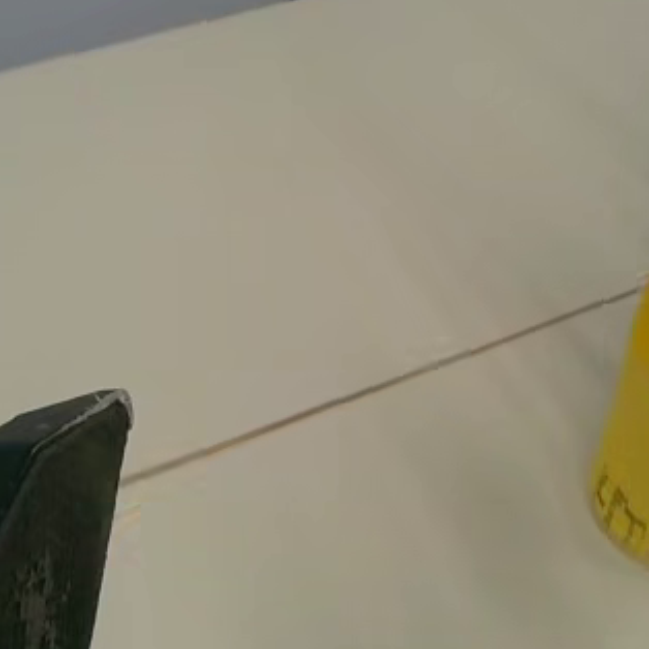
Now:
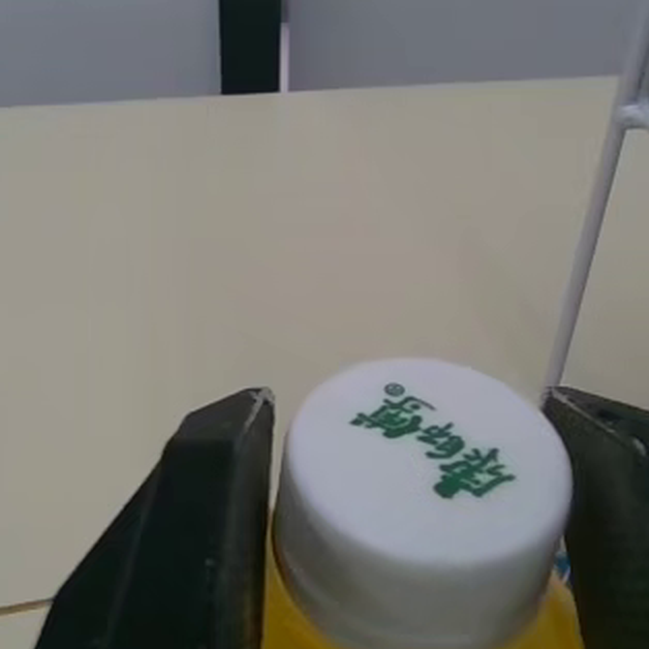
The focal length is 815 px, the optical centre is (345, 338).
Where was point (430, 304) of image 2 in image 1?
[566, 143]
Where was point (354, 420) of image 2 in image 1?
out of view
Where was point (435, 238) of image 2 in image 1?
[546, 91]
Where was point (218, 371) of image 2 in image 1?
[437, 217]
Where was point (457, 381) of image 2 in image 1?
out of view
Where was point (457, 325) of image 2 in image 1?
[592, 155]
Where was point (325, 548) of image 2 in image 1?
out of view
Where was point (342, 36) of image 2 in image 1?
out of view
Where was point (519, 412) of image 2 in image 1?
out of view
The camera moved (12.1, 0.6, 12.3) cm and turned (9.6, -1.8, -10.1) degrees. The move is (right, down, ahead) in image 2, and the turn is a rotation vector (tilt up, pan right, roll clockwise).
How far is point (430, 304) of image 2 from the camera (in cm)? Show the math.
In image 1: (566, 143)
Lens distortion: small
Corrected for the turn = (566, 143) rotated by (-9.6, 1.8, 10.1) degrees = (607, 324)
Shift in x = 607 - 430 = 177 px
Pixels from centre = 607 - 345 = 262 px
Depth = (focal length * move right - pixels from centre * move ahead) / shift = (815 * 12.1 - 262 * 12.3) / 177 = (9861.5 - 3222.6) / 177 = 6638.9 / 177 = 37.5 cm
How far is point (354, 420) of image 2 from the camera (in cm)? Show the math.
In image 1: out of view, so can't triangulate
Depth ~ 8.4 cm
